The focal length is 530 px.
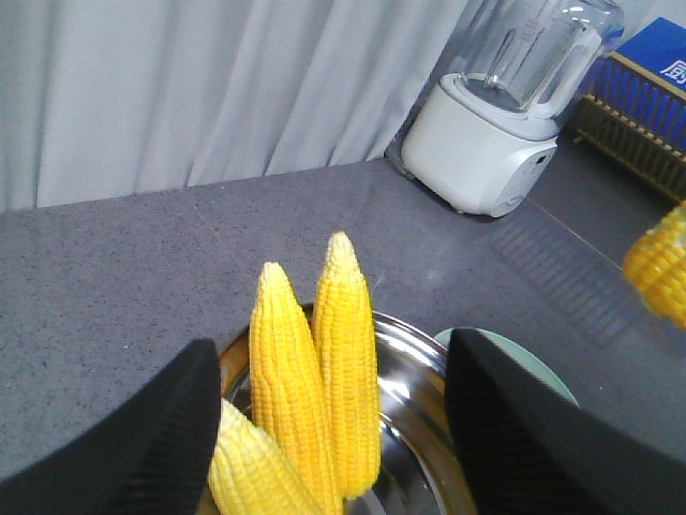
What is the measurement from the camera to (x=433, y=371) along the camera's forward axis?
16.53 inches

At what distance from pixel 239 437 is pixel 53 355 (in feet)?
0.853

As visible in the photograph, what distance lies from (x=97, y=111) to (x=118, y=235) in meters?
0.134

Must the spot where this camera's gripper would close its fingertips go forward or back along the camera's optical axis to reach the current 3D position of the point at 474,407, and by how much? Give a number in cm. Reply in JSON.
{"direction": "back", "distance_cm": 1.9}

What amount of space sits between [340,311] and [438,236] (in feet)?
1.627

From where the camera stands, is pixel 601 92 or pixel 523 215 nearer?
pixel 523 215

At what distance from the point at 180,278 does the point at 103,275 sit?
7.6cm

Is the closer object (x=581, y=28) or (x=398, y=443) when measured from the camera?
(x=398, y=443)

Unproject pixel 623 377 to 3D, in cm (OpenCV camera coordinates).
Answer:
(39.8, 19.3, 73.3)

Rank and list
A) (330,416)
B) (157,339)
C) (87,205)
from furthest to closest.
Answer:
(87,205), (157,339), (330,416)

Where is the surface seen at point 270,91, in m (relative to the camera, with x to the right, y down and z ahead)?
(-0.080, -0.190, 0.702)

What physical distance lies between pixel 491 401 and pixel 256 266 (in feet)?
1.805

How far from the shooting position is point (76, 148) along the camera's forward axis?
561mm

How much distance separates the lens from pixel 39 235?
54.7cm

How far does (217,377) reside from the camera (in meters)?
0.115

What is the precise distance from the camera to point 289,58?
2.231 feet

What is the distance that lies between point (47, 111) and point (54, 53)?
6.0cm

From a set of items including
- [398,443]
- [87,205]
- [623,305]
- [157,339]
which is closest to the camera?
[398,443]

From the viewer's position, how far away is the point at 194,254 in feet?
1.995

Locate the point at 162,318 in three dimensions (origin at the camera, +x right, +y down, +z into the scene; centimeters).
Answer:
(-16.6, 8.1, 52.4)

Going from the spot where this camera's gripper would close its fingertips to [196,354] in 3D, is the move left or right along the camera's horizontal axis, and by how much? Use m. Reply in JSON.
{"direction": "left", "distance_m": 0.026}

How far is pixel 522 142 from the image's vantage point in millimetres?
817

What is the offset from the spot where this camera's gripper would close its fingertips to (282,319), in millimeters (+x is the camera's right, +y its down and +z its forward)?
(-32, 25, 226)

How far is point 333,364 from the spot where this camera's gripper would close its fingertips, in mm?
259

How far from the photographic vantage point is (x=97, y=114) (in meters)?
0.547

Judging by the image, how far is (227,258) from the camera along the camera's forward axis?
0.626 metres

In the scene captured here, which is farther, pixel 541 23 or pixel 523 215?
pixel 523 215
